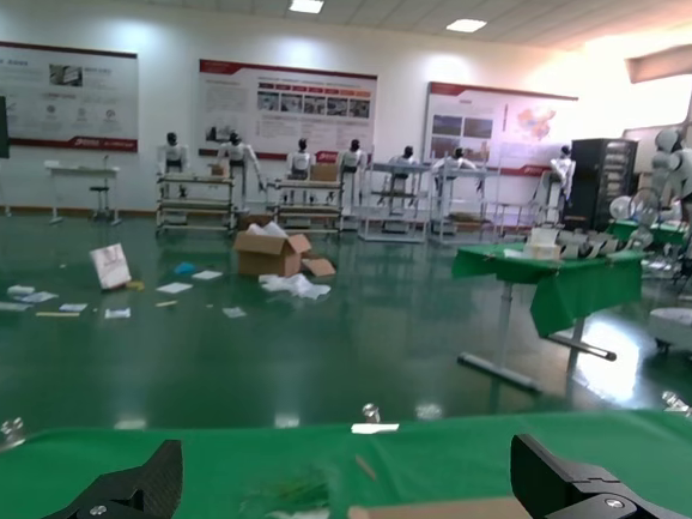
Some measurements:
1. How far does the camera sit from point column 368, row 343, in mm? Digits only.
3112
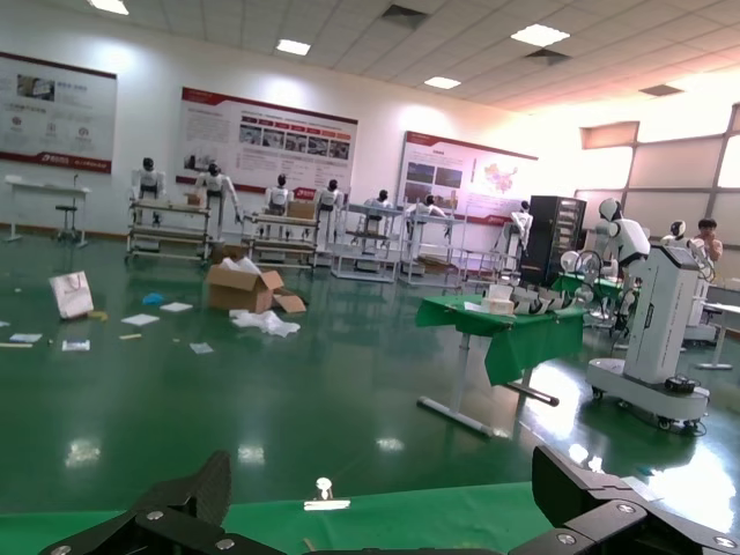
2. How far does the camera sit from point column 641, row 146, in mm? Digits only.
8217
